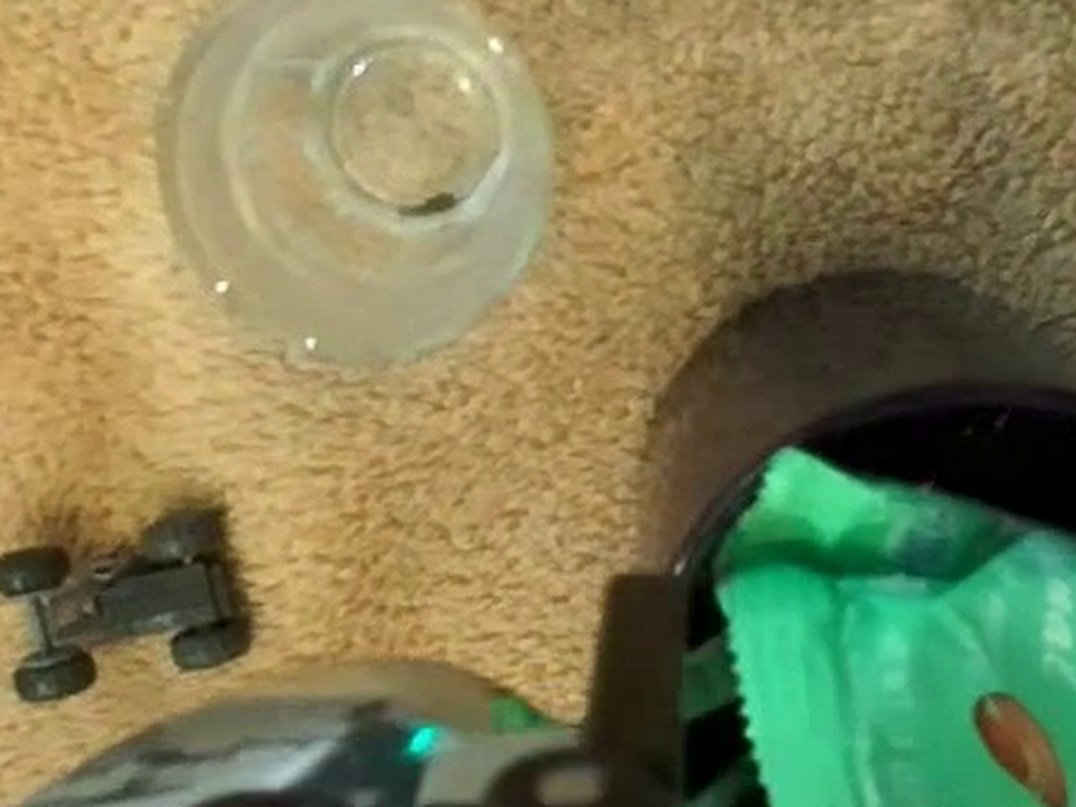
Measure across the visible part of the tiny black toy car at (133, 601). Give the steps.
Actual size ≈ 3.4 cm
Opposite edges: (30, 625), (236, 578)
Size in the image = √((236 - 30)² + (625 - 578)²) = 211 px
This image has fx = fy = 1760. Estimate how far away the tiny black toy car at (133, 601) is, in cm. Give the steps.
Distance = focal length · actual size / size in the image = 1760 · 3.4 / 211 = 28.4 cm
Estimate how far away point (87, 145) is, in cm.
28.6
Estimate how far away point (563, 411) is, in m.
0.298
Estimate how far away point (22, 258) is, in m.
0.289
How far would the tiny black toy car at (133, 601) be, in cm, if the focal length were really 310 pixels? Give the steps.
Distance = focal length · actual size / size in the image = 310 · 3.4 / 211 = 5.0 cm
